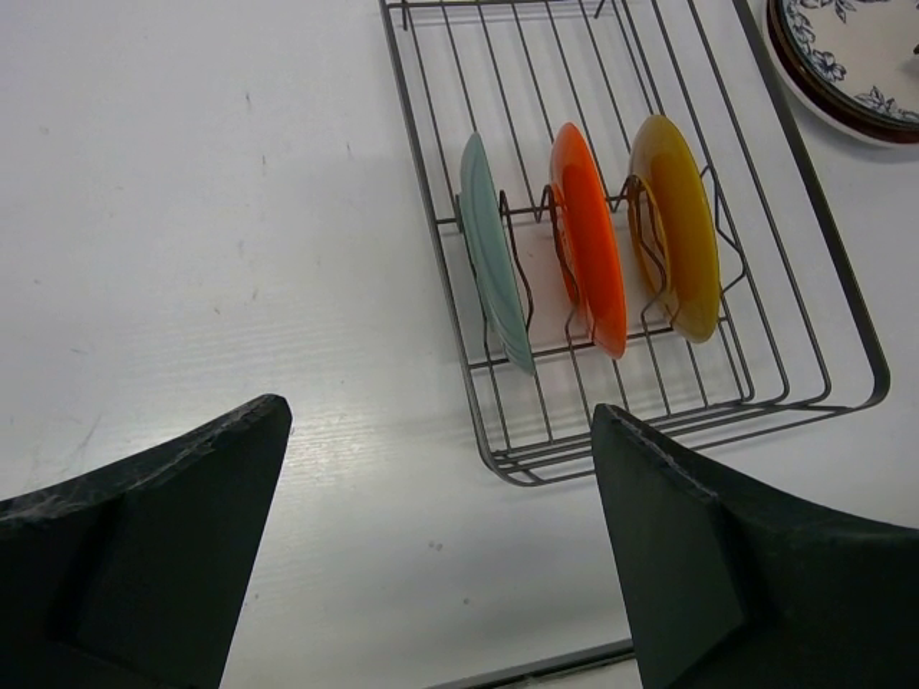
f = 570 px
The orange plate seen at column 585, row 228 on the left side of the tool? Answer: no
if the hand moves 0.37 metres straight ahead, does it still fall short of the big teal plate seen at column 483, row 226 Answer: no
How far do the fingertips need to slide left or right to match up with the big teal plate seen at column 483, row 226 (meters)? Answer: About 0.017 metres right.
I need the approach-axis distance from the fingertips to the rack seen at column 506, row 71. In meters, please. Answer: Something like 0.394 metres.
